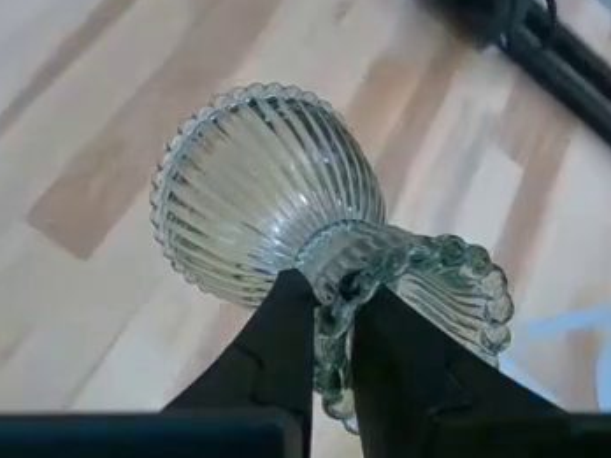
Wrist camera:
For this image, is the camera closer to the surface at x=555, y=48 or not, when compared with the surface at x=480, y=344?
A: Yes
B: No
B
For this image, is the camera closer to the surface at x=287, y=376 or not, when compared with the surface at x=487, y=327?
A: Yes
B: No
A
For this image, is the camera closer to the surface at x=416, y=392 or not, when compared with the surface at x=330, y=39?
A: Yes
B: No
A
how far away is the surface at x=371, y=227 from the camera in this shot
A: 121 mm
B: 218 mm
A
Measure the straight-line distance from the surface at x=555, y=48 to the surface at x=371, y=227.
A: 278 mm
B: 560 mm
B
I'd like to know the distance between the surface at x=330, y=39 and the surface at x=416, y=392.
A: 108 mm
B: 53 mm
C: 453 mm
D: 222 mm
C
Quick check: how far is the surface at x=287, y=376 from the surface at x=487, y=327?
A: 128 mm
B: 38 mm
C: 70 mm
C
